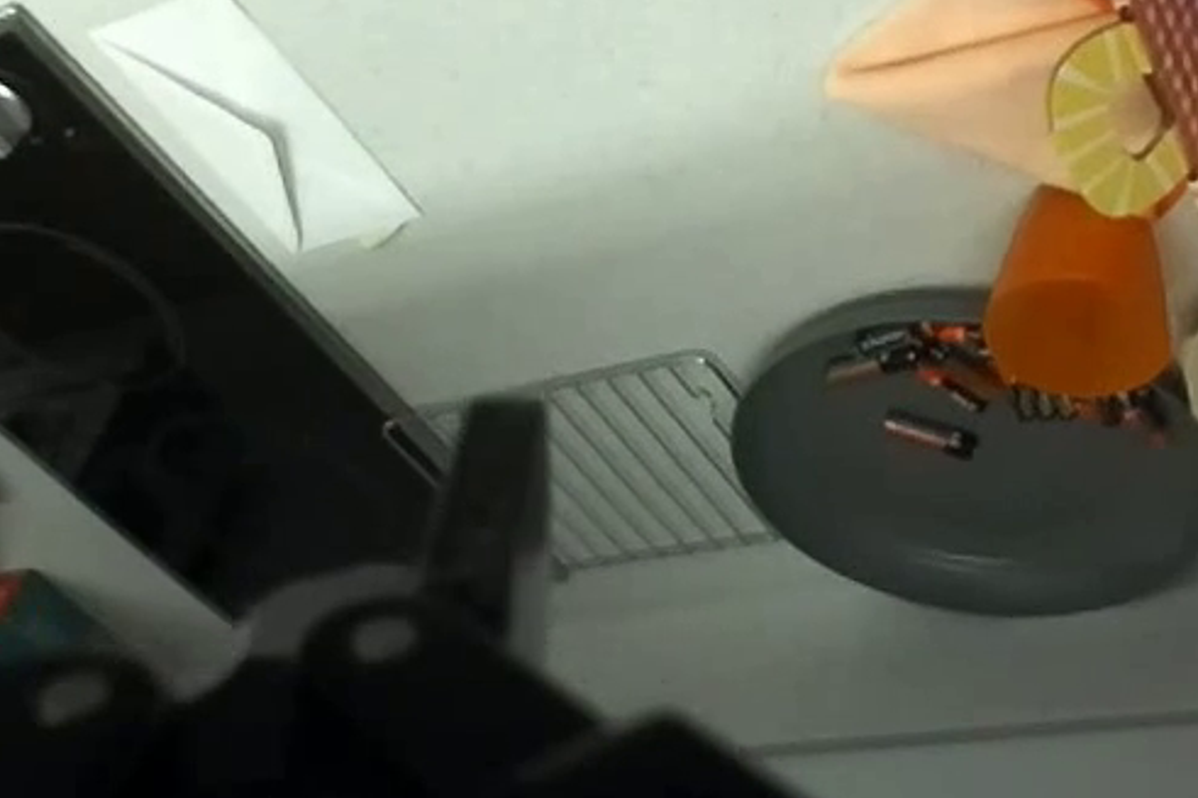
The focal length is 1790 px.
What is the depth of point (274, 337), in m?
1.037
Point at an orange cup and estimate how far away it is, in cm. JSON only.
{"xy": [1079, 316], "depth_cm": 76.6}
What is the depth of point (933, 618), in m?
1.043
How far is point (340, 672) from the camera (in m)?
0.113
